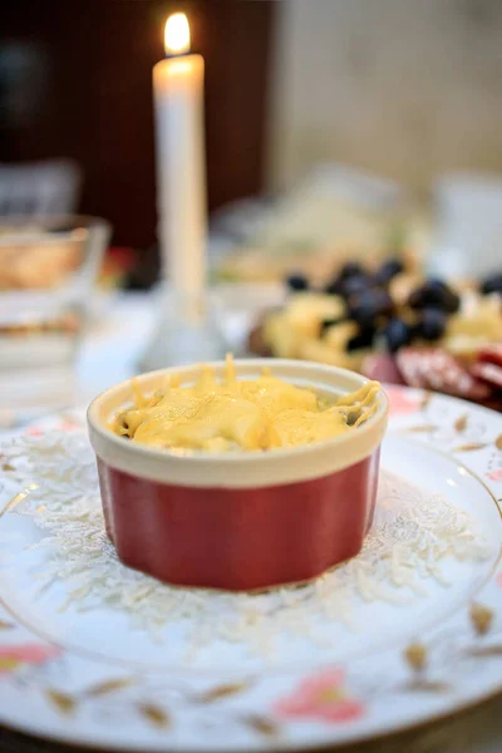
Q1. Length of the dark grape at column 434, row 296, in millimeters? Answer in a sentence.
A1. Along its longest axis, the dark grape at column 434, row 296 measures 24 mm.

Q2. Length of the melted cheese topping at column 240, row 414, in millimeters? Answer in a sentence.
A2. Along its longest axis, the melted cheese topping at column 240, row 414 measures 84 mm.

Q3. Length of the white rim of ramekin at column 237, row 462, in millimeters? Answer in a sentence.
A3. Along its longest axis, the white rim of ramekin at column 237, row 462 measures 87 mm.

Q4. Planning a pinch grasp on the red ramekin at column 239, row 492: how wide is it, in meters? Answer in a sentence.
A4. Side to side, the width of the red ramekin at column 239, row 492 is about 0.082 m.

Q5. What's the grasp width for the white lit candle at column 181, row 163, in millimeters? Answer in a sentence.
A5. The estimated width of the white lit candle at column 181, row 163 is 22 mm.

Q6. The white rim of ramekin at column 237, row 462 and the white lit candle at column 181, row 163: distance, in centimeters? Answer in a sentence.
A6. The vector from the white rim of ramekin at column 237, row 462 to the white lit candle at column 181, row 163 has a length of 24.3 cm.

